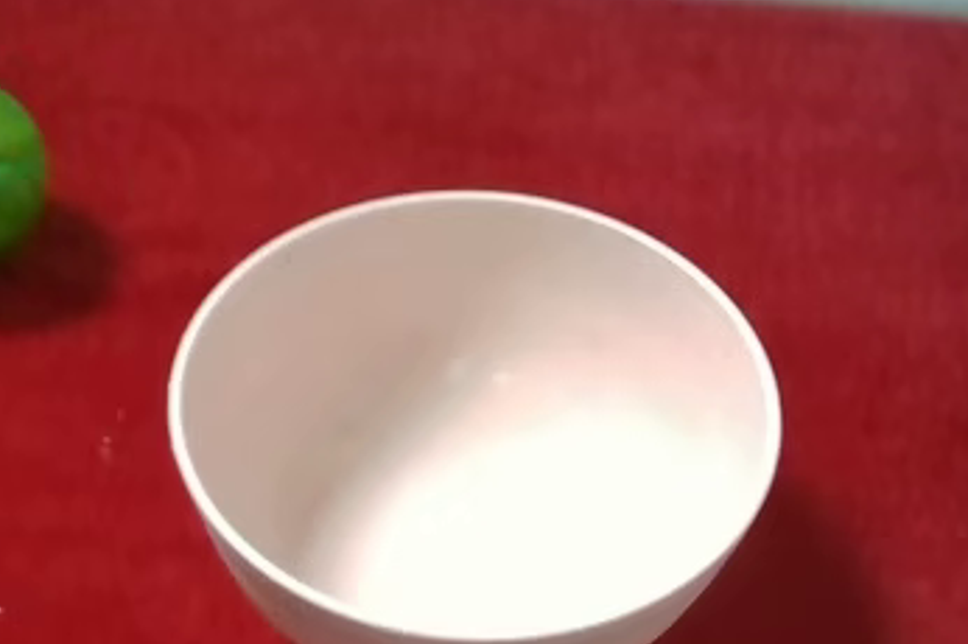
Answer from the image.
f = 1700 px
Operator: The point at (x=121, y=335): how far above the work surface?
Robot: About 0.000 m
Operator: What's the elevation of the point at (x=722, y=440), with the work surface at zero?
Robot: About 0.050 m
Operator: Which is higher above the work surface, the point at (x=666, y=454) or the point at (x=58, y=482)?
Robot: The point at (x=666, y=454)
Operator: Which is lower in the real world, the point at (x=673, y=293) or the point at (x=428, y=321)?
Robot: The point at (x=428, y=321)
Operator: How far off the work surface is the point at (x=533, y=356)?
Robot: About 0.030 m
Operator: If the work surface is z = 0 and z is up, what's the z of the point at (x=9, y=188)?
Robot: About 0.041 m
